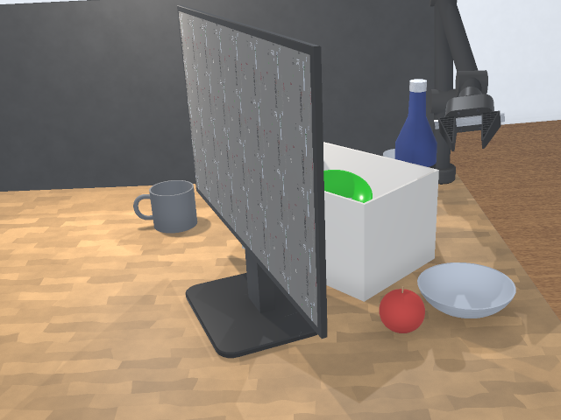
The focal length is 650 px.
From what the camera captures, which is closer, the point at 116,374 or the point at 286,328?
the point at 116,374

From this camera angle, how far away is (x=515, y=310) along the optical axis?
1.011 m

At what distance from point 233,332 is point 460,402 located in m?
0.337

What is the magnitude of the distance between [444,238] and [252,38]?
0.639 meters

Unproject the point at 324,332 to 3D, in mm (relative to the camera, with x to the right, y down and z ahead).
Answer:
(52, 143, 763)

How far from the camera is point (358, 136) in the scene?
175.6 centimetres

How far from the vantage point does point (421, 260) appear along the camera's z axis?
1.149 metres

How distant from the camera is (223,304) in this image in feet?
3.442

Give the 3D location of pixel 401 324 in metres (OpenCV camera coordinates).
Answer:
(0.173, 0.164, 0.938)

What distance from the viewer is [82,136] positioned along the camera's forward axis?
176.4cm

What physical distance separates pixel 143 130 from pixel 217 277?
737 millimetres

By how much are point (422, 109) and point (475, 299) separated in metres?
0.352

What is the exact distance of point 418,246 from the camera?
113.0 centimetres

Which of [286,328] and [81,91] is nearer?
[286,328]

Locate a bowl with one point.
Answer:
(466, 289)

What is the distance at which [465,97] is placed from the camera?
4.073 feet

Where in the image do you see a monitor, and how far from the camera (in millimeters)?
(258, 178), 870 millimeters

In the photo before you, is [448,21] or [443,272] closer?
[443,272]

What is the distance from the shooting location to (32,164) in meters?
1.798
